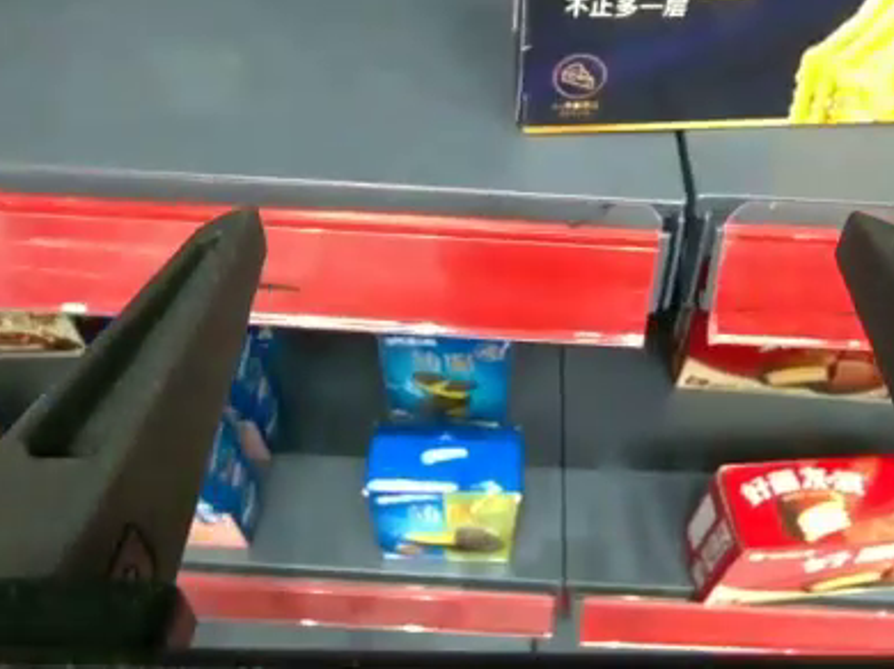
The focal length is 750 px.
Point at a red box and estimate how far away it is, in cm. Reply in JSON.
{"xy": [810, 528], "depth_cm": 46.8}
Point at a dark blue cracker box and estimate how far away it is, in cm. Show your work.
Location: (443, 484)
Endpoints: (365, 490), (521, 494)
Apparent span = √((521 - 365)² + (494 - 490)²) = 156 px
Physical span ≈ 9.5 cm
Distance from the camera = focal length × physical span / apparent span = 750 × 9.5 / 156 = 45.7 cm
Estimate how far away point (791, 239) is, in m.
0.231
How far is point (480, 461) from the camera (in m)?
0.468
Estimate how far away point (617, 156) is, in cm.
24.6
